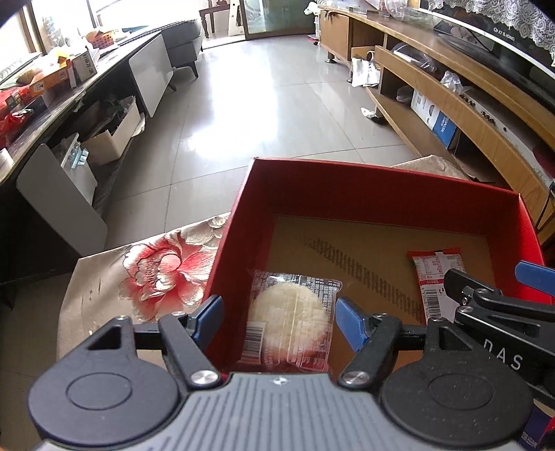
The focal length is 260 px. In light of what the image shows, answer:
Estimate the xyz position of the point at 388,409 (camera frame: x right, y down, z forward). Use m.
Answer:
(0.025, 0.038, 0.045)

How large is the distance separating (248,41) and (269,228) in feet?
7.596

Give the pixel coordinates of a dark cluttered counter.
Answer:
[69, 94]

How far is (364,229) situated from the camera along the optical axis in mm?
243

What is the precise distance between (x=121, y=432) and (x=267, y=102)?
1109 millimetres

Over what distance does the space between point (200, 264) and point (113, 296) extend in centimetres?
10.5

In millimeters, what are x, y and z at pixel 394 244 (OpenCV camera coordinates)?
(110, 3, 231)

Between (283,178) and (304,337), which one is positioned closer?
(304,337)

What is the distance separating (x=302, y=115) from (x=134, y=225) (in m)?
0.682

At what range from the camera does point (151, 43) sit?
764 mm

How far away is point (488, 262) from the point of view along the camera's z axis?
0.672 feet

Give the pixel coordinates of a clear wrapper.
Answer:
[291, 319]

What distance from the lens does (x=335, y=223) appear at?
250 millimetres

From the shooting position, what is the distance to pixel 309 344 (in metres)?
0.153

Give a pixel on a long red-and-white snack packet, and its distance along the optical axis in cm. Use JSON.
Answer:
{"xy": [435, 274], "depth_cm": 19.8}

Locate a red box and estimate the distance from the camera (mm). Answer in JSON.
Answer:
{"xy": [347, 187], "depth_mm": 219}

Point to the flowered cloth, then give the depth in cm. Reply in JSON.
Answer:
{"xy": [149, 274], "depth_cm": 23.8}

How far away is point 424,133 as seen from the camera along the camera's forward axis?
58.1cm

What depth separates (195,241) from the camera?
0.256m

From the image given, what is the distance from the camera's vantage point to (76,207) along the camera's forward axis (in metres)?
0.379

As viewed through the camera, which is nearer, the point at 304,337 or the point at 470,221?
the point at 304,337

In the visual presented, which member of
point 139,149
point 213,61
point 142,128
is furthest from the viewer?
point 213,61
